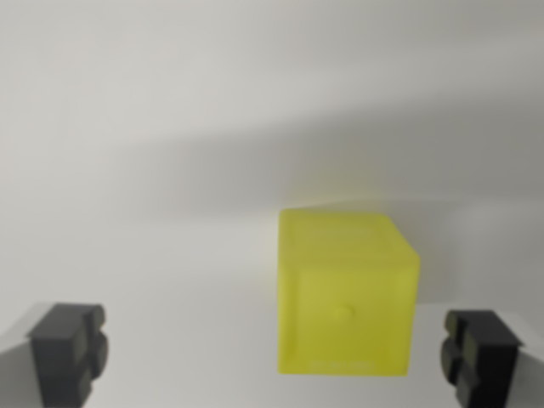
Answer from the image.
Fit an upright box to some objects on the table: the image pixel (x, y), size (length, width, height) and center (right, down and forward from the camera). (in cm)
- yellow cube: [348, 281], [5.2, 5.1, 5.4], [2.9, 3.5, 18.9] cm

